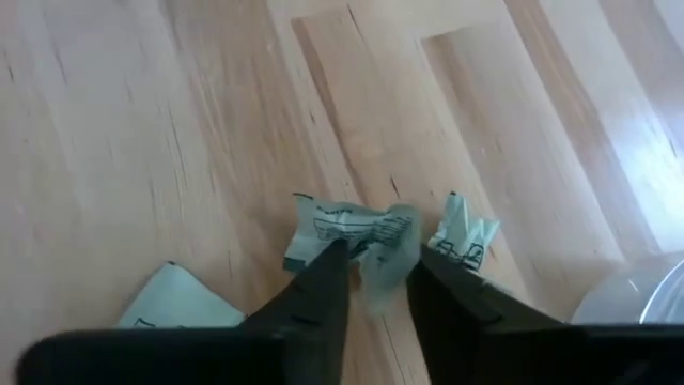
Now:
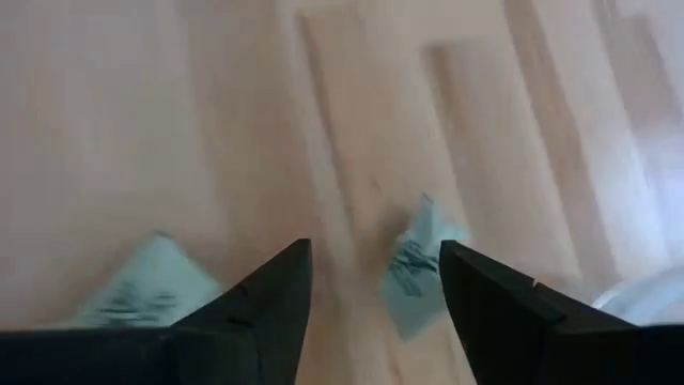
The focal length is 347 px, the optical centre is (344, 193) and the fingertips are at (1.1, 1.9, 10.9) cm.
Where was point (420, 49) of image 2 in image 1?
[422, 42]
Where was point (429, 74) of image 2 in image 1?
[434, 65]
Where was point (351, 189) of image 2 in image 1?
[370, 195]
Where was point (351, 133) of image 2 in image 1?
[362, 136]
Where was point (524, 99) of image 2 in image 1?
[535, 81]
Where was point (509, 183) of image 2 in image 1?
[533, 170]
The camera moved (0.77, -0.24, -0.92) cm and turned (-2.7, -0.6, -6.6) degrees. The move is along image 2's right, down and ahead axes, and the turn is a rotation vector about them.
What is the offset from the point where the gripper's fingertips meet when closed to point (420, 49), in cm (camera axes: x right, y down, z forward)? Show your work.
Match in image 1: (422, 42)
Lens distortion: small
Corrected for the turn = (422, 42) rotated by (2.7, 0.6, 6.6) degrees = (446, 32)
Parallax in x = 446 - 420 = 26 px
Pixels from centre = 446 - 344 = 102 px
Depth = (focal length · move right - pixels from centre · move ahead) / parallax = (347 · 0.77 - 102 · (-0.92)) / 26 = (267.19 - (-93.84)) / 26 = 361.03 / 26 = 13.9 cm
Right of the camera = (x - centre x) · depth / focal length = (420 - 344) · 13.9 / 347 = 3.0 cm
Down from the camera = (y - centre y) · depth / focal length = (49 - 193) · 13.9 / 347 = -5.8 cm
Offset = (right, down, depth) - fingertips = (3.0, -5.8, 13.9) - (1.1, 1.9, 10.9) = (1.9, -7.7, 3.0) cm
Between the fingers? no
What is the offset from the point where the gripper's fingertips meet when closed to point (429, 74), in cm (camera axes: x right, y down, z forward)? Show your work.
Match in image 1: (434, 65)
Lens distortion: small
Corrected for the turn = (434, 65) rotated by (2.7, 0.6, 6.6) degrees = (455, 57)
Parallax in x = 455 - 429 = 26 px
Pixels from centre = 455 - 344 = 111 px
Depth = (focal length · move right - pixels from centre · move ahead) / parallax = (347 · 0.77 - 111 · (-0.92)) / 26 = (267.19 - (-102.12)) / 26 = 369.31 / 26 = 14.2 cm
Right of the camera = (x - centre x) · depth / focal length = (429 - 344) · 14.2 / 347 = 3.5 cm
Down from the camera = (y - centre y) · depth / focal length = (74 - 193) · 14.2 / 347 = -4.9 cm
Offset = (right, down, depth) - fingertips = (3.5, -4.9, 14.2) - (1.1, 1.9, 10.9) = (2.4, -6.8, 3.3) cm
Between the fingers? no
